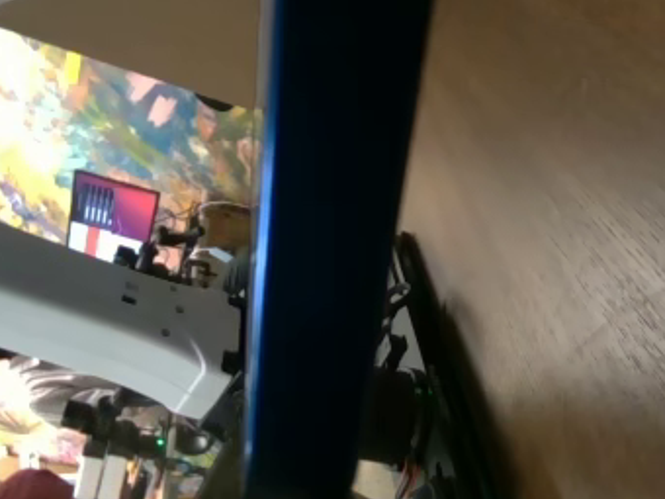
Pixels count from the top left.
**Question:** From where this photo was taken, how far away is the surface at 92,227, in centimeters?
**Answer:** ~251.8 cm

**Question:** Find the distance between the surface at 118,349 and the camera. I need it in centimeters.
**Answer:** ~34.3 cm

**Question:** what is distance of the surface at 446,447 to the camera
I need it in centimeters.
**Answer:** ~39.6 cm

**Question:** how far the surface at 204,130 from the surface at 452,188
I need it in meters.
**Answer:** ~2.108 m

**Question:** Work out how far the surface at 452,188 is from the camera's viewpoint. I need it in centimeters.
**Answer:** ~52.5 cm

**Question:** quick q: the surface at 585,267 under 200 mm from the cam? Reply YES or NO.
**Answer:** NO

